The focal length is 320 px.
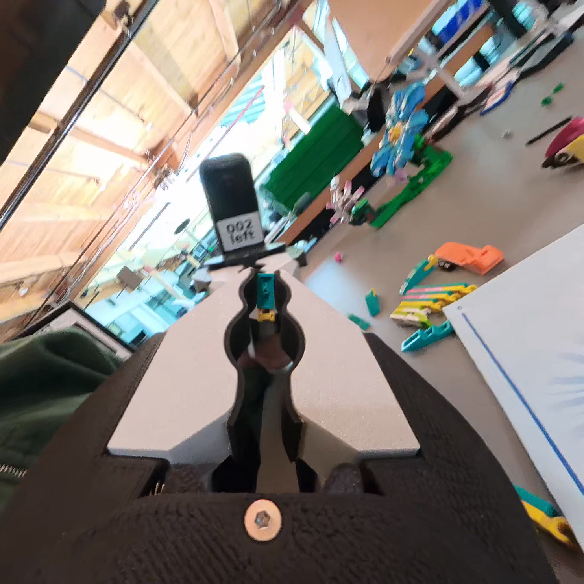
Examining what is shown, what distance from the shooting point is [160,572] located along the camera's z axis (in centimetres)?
4.2

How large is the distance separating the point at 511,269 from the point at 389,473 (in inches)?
6.91

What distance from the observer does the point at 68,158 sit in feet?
13.564

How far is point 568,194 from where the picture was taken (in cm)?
21.3

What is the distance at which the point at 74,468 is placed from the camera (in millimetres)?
57

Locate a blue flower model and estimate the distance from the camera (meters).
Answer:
(400,135), 0.454 meters

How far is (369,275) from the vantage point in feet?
1.207

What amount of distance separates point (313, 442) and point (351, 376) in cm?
2.0

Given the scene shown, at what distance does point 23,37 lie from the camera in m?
1.807

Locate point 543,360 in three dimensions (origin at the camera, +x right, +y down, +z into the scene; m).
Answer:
(0.101, 0.028, 0.137)

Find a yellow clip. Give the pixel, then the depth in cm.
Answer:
[265,316], 14.7 cm

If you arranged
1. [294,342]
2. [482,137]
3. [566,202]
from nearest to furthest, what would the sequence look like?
[294,342] < [566,202] < [482,137]

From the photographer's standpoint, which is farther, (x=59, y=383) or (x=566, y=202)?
(x=59, y=383)

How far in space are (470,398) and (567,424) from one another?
0.041 m

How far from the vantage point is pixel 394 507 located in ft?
0.171

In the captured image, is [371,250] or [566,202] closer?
[566,202]

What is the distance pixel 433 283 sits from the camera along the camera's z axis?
253mm

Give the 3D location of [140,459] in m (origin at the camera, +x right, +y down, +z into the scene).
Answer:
(-0.031, 0.034, 0.060)

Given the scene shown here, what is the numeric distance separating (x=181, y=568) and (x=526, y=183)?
31.5cm
